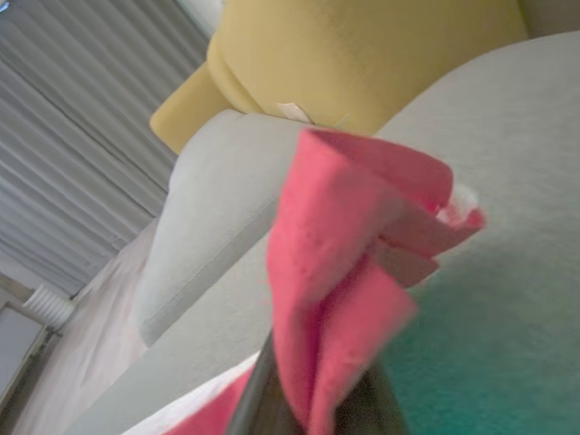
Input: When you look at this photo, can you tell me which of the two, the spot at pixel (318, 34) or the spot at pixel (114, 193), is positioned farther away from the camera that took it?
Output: the spot at pixel (114, 193)
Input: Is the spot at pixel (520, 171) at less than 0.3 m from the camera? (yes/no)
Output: yes
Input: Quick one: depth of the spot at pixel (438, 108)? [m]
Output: around 0.33 m
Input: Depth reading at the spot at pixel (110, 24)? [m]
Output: around 3.09 m
